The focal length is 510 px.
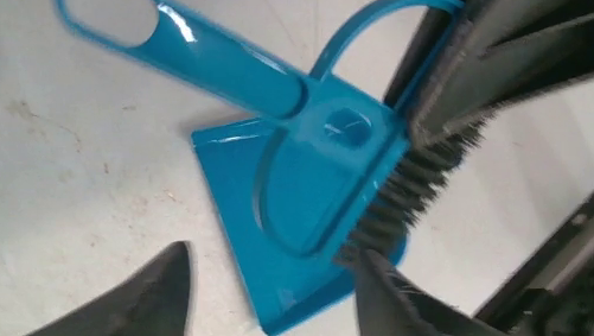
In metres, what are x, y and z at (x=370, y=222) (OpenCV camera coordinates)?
(0.028, 0.021, 0.199)

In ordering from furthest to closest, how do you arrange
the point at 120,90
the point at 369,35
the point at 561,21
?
the point at 369,35 > the point at 120,90 > the point at 561,21

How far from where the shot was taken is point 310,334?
12.32 inches

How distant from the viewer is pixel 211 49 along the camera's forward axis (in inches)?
5.66

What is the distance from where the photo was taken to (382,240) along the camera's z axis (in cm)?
20.0

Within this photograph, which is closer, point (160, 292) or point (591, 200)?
point (160, 292)

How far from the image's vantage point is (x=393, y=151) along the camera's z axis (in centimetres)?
18.8

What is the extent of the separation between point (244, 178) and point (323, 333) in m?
0.109

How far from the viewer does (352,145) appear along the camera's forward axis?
0.182 m

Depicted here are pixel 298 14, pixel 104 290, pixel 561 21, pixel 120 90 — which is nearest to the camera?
pixel 561 21

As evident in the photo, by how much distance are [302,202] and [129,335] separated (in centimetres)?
23.7

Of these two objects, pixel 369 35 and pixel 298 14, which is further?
pixel 369 35

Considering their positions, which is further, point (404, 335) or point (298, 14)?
point (298, 14)

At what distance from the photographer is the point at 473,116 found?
18.7 centimetres

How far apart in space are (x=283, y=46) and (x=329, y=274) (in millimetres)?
153

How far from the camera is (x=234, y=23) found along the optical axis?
1.083ft

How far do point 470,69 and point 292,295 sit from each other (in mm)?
184

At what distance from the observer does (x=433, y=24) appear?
0.591 feet

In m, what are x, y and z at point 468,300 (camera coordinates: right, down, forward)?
(0.127, 0.099, 0.378)

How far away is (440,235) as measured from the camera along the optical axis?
14.81 inches

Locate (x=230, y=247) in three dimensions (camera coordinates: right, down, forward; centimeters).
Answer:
(-4.0, 4.7, 30.0)

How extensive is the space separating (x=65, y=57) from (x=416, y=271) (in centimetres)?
26.3

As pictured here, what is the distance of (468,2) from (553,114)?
337 millimetres
